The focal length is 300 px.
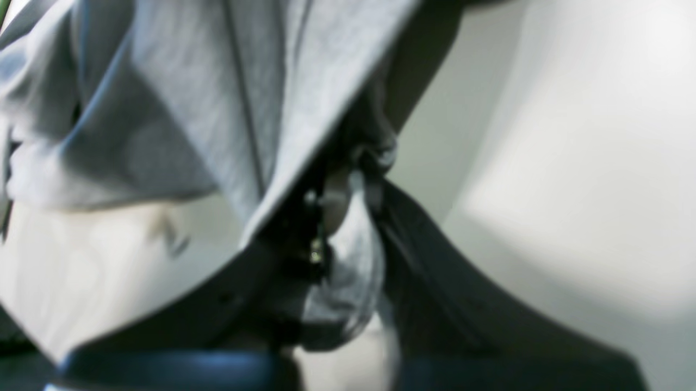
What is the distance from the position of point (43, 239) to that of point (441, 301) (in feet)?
0.91

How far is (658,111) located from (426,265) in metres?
0.08

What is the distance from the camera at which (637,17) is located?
79 millimetres

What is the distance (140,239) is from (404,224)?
0.16 meters

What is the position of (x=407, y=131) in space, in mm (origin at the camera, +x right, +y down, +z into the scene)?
(20, -22, 103)

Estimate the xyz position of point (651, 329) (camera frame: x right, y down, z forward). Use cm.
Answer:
(8.3, 3.7, 8.0)

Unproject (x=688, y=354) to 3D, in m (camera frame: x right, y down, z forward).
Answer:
(0.089, 0.042, 0.076)

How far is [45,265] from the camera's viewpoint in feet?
0.68

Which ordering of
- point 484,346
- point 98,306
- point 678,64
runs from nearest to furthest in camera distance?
point 484,346 < point 678,64 < point 98,306

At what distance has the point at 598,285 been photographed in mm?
84

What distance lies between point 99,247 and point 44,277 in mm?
76

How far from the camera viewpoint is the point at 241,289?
60 millimetres

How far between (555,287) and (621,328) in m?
0.02

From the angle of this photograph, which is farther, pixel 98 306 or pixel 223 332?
pixel 98 306

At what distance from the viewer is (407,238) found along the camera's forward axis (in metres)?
0.07

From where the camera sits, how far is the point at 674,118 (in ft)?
0.25

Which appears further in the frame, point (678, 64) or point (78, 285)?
point (78, 285)

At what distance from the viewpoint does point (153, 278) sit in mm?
162

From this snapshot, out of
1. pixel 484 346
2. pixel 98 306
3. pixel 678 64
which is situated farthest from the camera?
pixel 98 306

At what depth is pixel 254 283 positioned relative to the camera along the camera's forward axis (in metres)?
0.06

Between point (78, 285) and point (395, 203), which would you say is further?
point (78, 285)

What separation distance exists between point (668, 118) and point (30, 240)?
0.35m

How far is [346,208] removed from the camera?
9.0 centimetres
